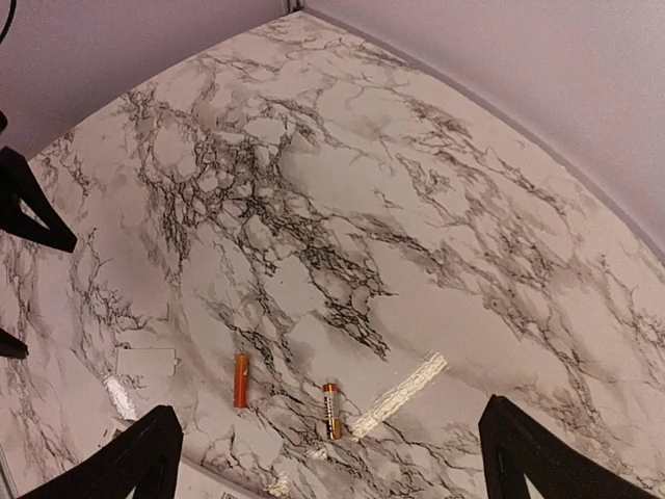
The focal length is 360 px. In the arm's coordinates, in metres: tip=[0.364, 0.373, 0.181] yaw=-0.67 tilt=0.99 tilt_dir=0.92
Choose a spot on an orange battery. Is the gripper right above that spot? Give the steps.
Orange battery: pixel (241, 359)
Spot straight below the gripper: (337, 432)
Gap right in the image ≈ -0.075 m
Gap up in the image ≈ 0.058 m
Image right, in the arm's axes = (cos(yaw), sin(yaw)) = (cos(-0.67), sin(-0.67)) = (0.784, -0.621)
Image up, in the arm's axes = (-sin(yaw), cos(yaw)) = (0.621, 0.784)
Move = gap right · image right + gap up · image up = -0.075 · (0.784, -0.621) + 0.058 · (0.621, 0.784) = (-0.023, 0.092) m
Goal = tip + move = (0.364, 0.373) + (-0.023, 0.092) = (0.341, 0.465) m
Distance to move = √((-0.023)² + 0.092²) = 0.095 m
Lined up (within 0.02 m)? 0.095 ≥ 0.02, so no
